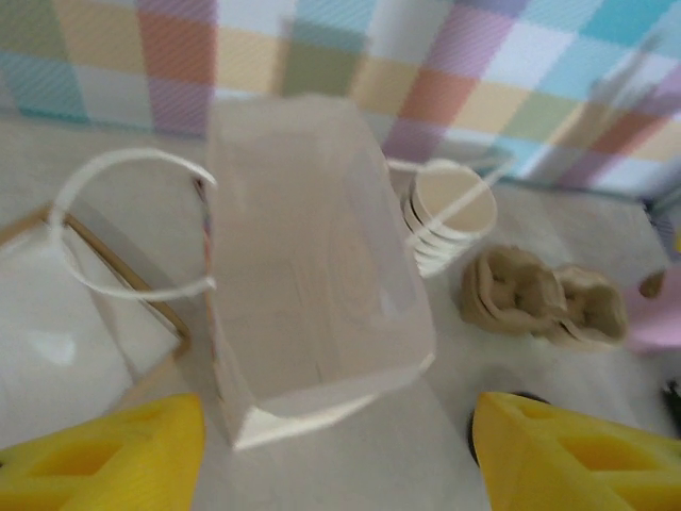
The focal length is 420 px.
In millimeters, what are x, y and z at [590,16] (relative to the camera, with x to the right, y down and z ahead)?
(311, -293, 504)

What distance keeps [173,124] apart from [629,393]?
2.507ft

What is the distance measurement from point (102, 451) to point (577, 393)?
0.640 m

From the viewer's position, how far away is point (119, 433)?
2.82 inches

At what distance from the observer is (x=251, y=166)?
0.363 metres

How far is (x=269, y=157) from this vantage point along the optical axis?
1.183 feet

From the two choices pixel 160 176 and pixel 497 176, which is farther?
pixel 497 176

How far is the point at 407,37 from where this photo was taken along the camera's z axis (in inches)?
20.30

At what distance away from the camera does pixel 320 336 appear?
513 mm

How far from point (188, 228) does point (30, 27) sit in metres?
0.286

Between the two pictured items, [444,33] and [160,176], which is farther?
[160,176]

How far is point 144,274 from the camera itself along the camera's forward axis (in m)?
0.494

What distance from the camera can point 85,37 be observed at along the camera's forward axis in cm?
49.1

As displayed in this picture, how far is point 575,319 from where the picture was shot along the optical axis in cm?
58.1

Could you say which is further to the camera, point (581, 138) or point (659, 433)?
point (581, 138)

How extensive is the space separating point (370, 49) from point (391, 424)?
460mm

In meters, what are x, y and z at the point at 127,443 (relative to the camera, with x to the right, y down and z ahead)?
(-0.034, 0.031, 0.069)

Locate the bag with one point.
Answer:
(310, 267)
